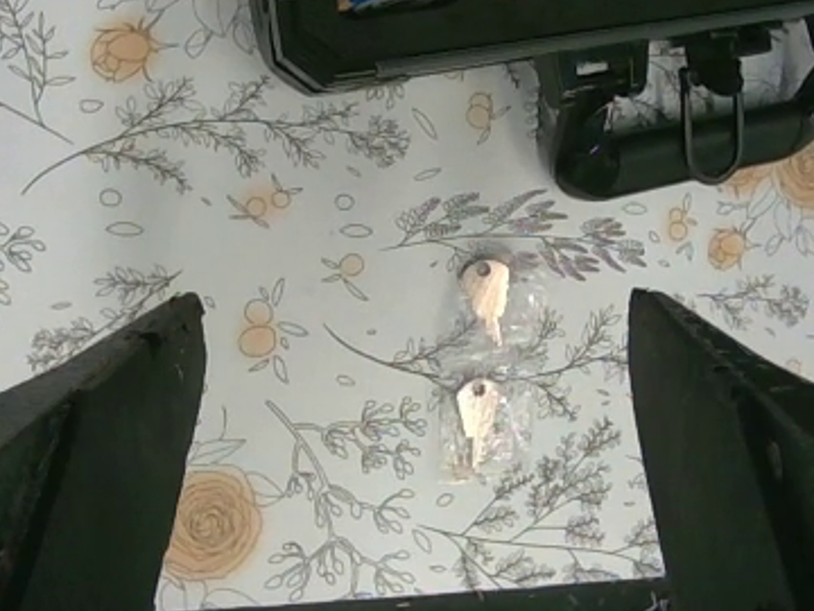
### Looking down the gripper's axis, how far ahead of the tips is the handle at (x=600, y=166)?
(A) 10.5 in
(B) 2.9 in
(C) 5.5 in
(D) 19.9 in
C

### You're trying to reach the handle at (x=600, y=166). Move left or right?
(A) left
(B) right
B

